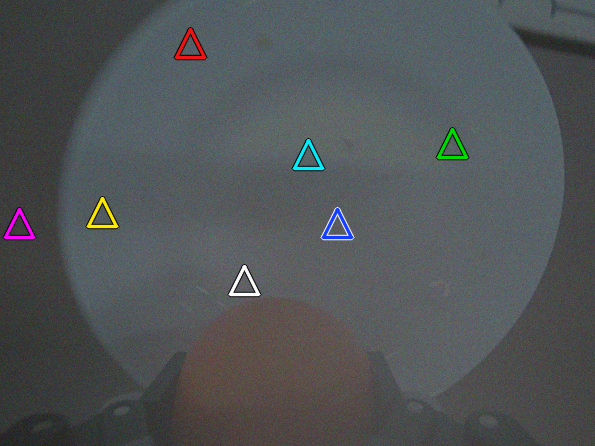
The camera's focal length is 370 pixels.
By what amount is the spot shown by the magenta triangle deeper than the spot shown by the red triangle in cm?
3.1 centimeters

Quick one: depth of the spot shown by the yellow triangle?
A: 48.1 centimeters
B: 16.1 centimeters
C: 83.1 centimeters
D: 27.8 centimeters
B

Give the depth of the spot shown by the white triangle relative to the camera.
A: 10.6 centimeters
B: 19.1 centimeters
B

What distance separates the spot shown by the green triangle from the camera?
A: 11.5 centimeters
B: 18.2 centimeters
B

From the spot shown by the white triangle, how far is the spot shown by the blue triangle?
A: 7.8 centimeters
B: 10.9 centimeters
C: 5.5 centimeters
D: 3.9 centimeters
C

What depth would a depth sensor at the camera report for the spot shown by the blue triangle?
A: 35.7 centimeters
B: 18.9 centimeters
B

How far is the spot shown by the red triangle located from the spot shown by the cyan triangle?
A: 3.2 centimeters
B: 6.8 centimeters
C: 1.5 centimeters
B

